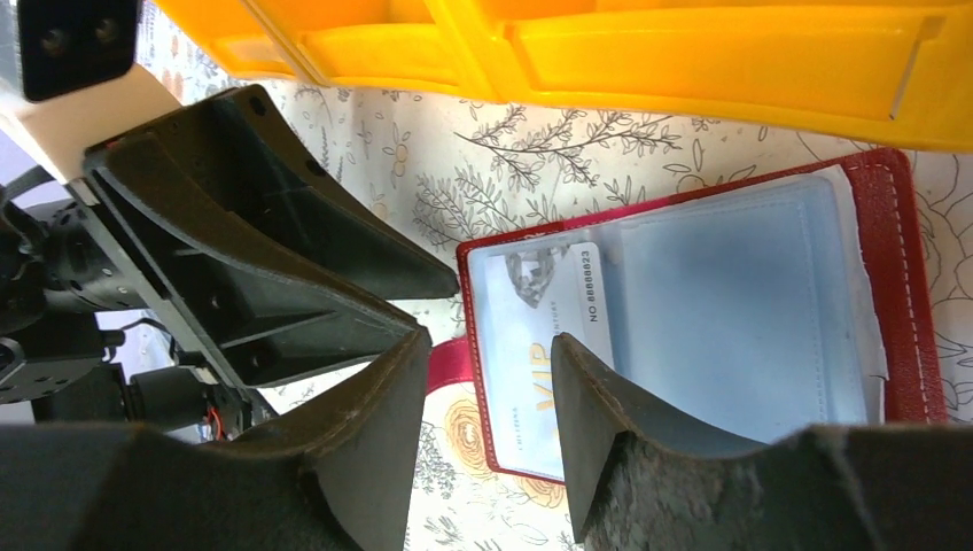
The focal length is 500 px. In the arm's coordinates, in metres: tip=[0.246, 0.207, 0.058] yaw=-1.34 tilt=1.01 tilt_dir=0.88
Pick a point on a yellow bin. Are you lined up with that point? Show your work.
Yellow bin: pixel (853, 69)
Where the gripper would land if lowered vertically: (571, 320)
Error right in the image ≈ 0.083 m
Error up in the image ≈ 0.066 m
Image right, in the arm's axes = (cos(yaw), sin(yaw)) = (cos(-1.34), sin(-1.34)) = (0.229, -0.973)
Image up, in the arm's axes = (-sin(yaw), cos(yaw)) = (0.973, 0.229)
Move = error right × image right + error up × image up = 0.083 × (0.229, -0.973) + 0.066 × (0.973, 0.229) = (0.083, -0.066) m
Goal = tip + move = (0.246, 0.207) + (0.083, -0.066) = (0.329, 0.141) m
Distance to move = √(0.083² + (-0.066)²) = 0.106 m
Lined up (within 0.02 m)? 0.106 ≥ 0.02, so no
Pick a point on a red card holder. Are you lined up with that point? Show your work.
Red card holder: pixel (877, 169)
Where the gripper would land if lowered vertically: (571, 320)
Error right in the image ≈ 0.084 m
Error up in the image ≈ 0.049 m
Image right, in the arm's axes = (cos(yaw), sin(yaw)) = (cos(-1.34), sin(-1.34)) = (0.229, -0.973)
Image up, in the arm's axes = (-sin(yaw), cos(yaw)) = (0.973, 0.229)
Move = error right × image right + error up × image up = 0.084 × (0.229, -0.973) + 0.049 × (0.973, 0.229) = (0.067, -0.071) m
Goal = tip + move = (0.246, 0.207) + (0.067, -0.071) = (0.313, 0.136) m
Distance to move = √(0.067² + (-0.071)²) = 0.098 m
Lined up (within 0.02 m)? 0.098 ≥ 0.02, so no
